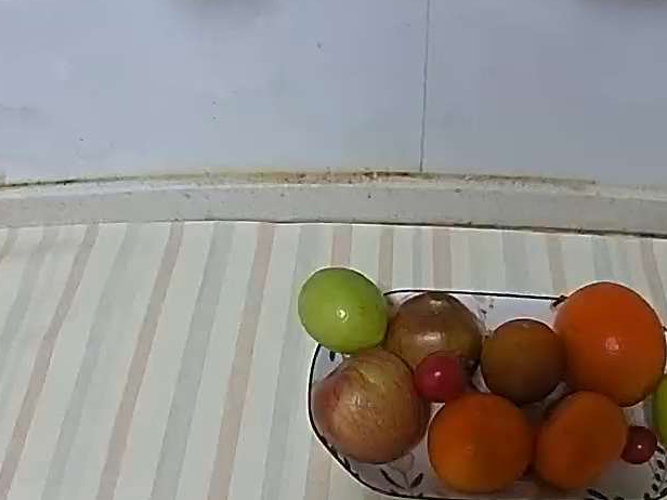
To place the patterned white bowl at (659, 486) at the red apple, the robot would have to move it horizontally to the left in the image.
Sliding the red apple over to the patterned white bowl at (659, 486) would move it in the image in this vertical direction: down.
